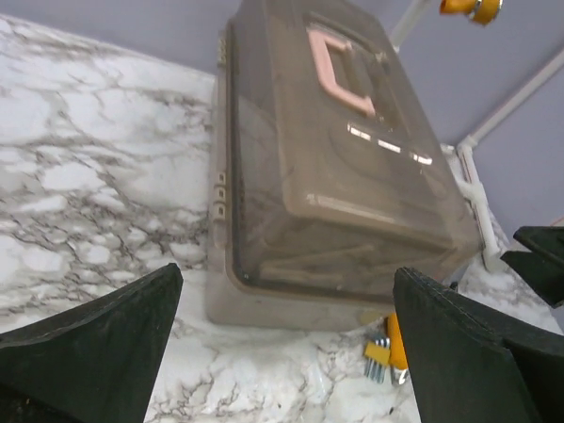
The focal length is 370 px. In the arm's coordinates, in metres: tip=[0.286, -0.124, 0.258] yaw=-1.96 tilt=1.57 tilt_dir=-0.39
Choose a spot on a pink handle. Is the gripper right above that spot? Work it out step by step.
Pink handle: pixel (321, 40)
Spot straight below the gripper: (158, 412)
Gap right in the picture ≈ 0.042 m
Gap up in the picture ≈ 0.318 m
Picture right, in the arm's axes = (cos(yaw), sin(yaw)) = (cos(-1.96), sin(-1.96)) = (-0.379, -0.925)
Picture up, in the arm's axes = (-sin(yaw), cos(yaw)) = (0.925, -0.379)
Move = gap right · picture right + gap up · picture up = 0.042 · (-0.379, -0.925) + 0.318 · (0.925, -0.379) = (0.278, -0.159) m
Target = tip + move = (0.286, -0.124) + (0.278, -0.159) = (0.564, -0.283) m
Length of the move = √(0.278² + (-0.159)²) = 0.320 m
Lined up (within 0.02 m)? 0.320 ≥ 0.02, so no
